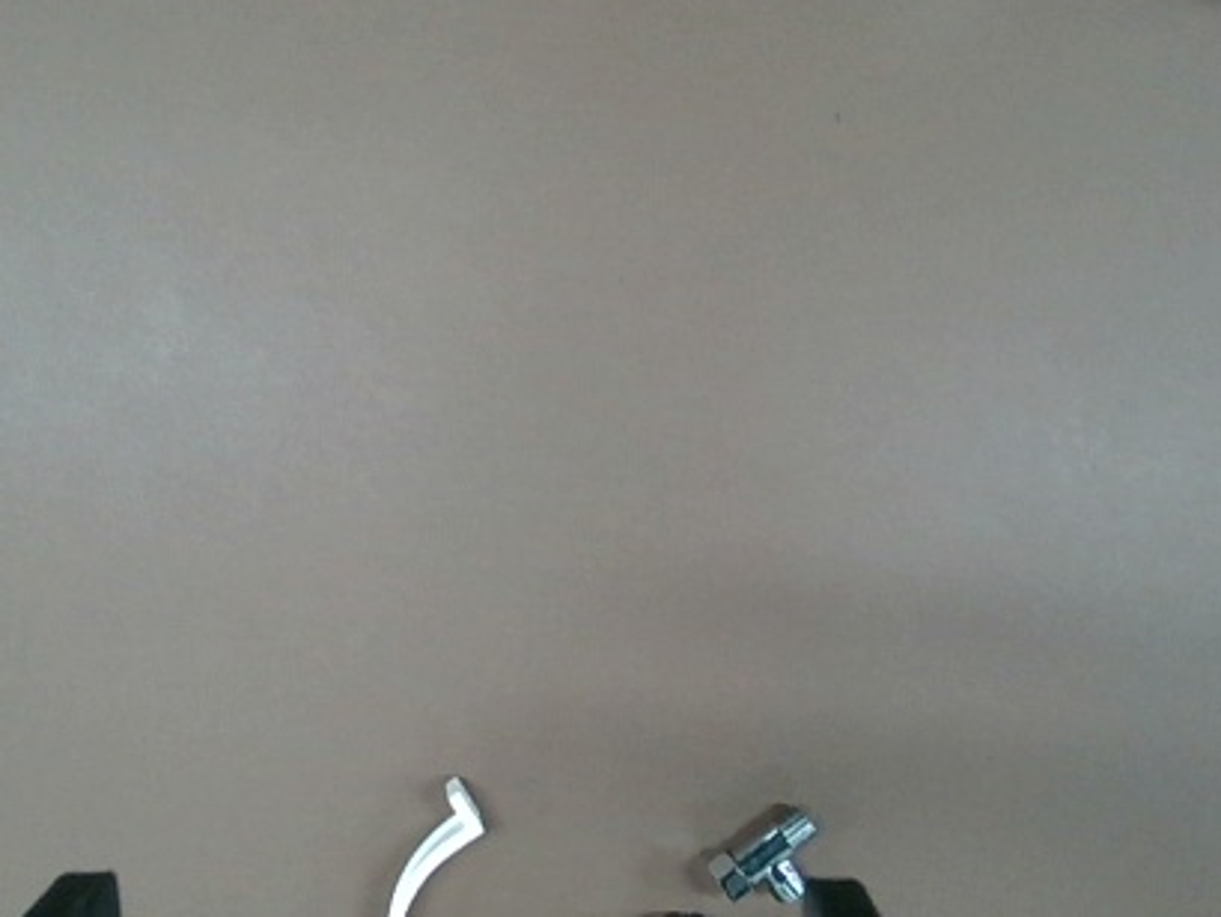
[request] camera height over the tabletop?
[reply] 60.4 centimeters
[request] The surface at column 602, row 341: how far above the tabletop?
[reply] 0.0 centimeters
